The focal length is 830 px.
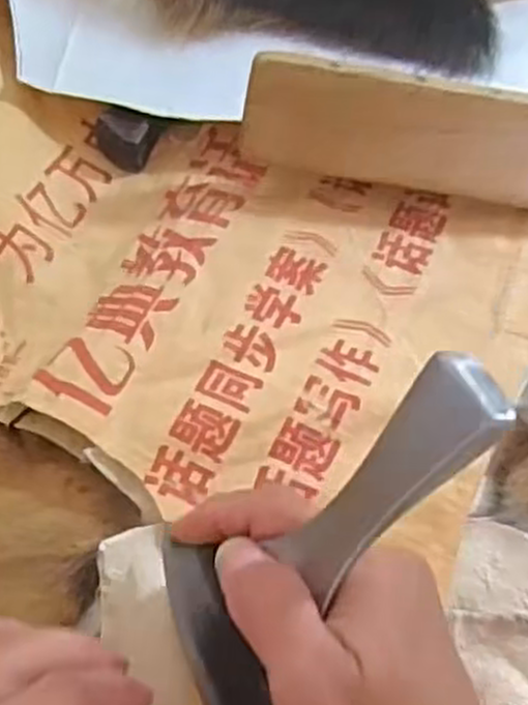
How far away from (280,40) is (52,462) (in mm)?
234

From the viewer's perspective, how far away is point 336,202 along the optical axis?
1.242 feet

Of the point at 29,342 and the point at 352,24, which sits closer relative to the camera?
the point at 29,342

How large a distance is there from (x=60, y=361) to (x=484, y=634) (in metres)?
0.18

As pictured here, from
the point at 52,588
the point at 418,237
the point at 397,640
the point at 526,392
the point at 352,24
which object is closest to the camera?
the point at 397,640

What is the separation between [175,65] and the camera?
402mm

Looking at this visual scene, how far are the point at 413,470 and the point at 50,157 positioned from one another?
9.69 inches

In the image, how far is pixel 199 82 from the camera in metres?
0.40

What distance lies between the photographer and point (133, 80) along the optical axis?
0.39m

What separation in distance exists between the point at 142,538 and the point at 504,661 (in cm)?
13.5

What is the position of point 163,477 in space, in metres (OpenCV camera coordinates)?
(-0.038, 0.047, 0.305)

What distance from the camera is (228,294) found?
13.45 inches

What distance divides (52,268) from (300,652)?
0.20m

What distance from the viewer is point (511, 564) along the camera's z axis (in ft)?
1.01

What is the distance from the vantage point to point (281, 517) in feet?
0.83

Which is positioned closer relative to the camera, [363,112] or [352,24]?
[363,112]

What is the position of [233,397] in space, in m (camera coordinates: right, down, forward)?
(-0.012, 0.017, 0.320)

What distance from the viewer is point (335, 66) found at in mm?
342

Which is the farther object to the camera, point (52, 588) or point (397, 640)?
point (52, 588)

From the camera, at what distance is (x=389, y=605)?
0.23 meters

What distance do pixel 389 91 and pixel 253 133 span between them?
0.06m

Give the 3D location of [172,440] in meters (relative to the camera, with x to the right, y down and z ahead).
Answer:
(-0.035, 0.034, 0.311)

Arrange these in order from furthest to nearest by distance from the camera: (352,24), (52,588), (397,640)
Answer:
1. (352,24)
2. (52,588)
3. (397,640)
